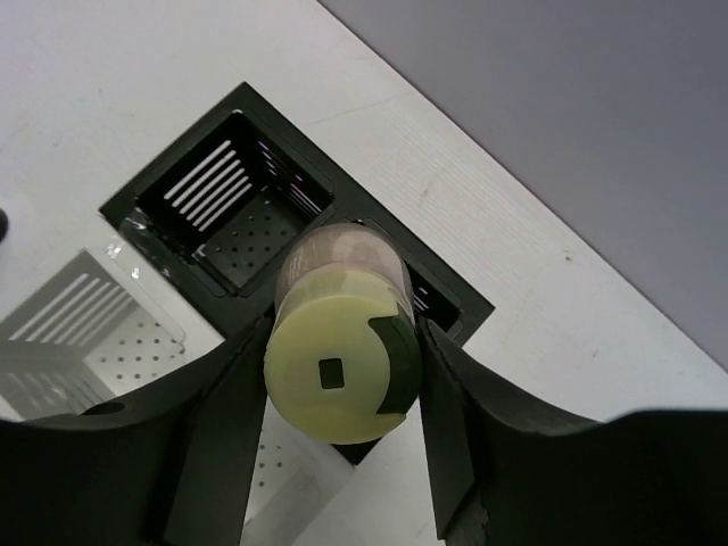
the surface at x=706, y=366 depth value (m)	0.37
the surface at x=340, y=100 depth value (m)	0.39
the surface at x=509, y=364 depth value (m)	0.36
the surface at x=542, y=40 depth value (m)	0.27
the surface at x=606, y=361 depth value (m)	0.36
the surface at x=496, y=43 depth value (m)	0.30
